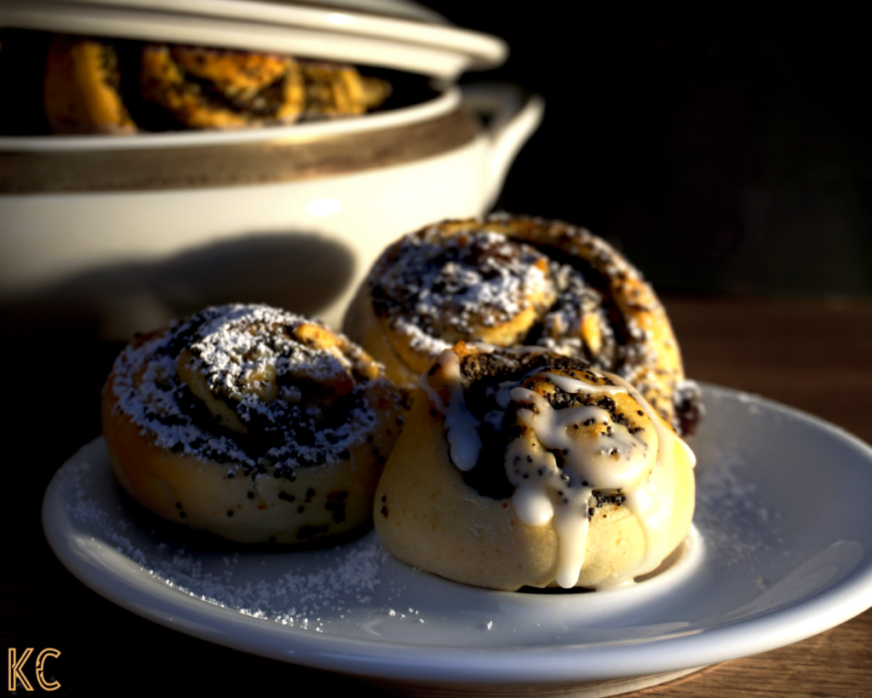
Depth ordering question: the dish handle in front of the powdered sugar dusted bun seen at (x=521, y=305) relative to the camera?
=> No
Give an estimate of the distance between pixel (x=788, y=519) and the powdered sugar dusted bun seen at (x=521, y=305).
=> approx 78 millimeters
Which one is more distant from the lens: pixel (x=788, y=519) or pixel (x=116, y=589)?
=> Pixel (x=788, y=519), by depth.
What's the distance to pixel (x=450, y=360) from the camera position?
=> Pixel (x=450, y=360) sits about 249 millimeters away.
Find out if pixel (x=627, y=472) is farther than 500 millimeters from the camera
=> No
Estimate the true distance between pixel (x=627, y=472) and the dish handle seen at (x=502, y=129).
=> 203 millimeters
